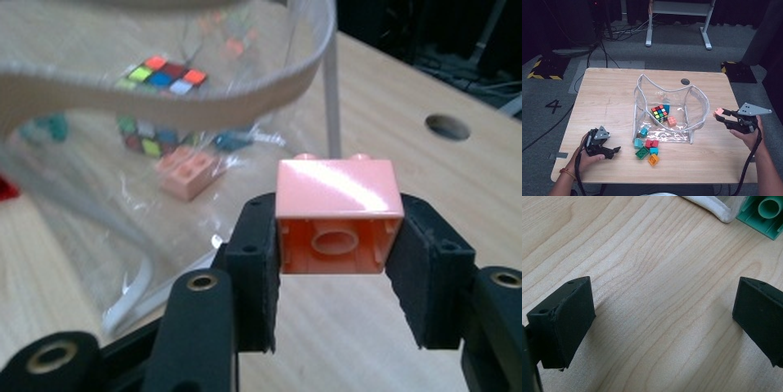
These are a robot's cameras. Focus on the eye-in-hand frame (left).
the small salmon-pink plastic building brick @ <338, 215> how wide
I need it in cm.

about 3.0cm

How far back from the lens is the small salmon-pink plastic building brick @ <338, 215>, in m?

about 0.085m

